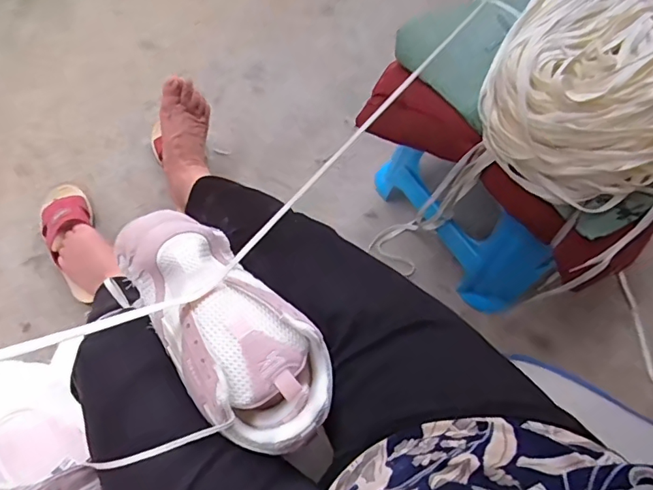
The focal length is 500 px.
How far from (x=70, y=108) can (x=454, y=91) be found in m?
0.764

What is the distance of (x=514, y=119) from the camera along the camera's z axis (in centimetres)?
52.0

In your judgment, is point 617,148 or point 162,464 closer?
point 162,464

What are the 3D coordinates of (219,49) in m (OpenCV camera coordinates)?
(-0.221, -0.403, 1.015)

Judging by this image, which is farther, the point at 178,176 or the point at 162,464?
the point at 178,176

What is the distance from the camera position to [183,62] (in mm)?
957

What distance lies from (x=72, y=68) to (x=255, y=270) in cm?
78.8

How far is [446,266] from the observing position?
0.834 m

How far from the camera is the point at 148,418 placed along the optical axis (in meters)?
0.398

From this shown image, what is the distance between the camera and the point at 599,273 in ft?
1.938

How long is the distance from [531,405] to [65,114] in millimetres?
949

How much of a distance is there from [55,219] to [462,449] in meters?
0.725

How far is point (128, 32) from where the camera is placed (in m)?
0.997

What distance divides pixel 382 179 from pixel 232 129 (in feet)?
1.005

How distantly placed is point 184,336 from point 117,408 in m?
0.084

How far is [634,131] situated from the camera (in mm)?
501

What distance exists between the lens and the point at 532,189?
0.556 meters

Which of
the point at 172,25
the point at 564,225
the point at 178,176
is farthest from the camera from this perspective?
the point at 172,25

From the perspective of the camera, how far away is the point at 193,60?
37.83 inches

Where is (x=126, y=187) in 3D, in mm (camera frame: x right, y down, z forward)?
(-370, -106, 897)

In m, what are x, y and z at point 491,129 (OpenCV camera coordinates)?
(0.178, -0.126, 0.553)

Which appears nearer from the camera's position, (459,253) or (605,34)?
(605,34)

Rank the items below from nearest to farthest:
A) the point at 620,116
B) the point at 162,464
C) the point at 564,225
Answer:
the point at 162,464 → the point at 620,116 → the point at 564,225
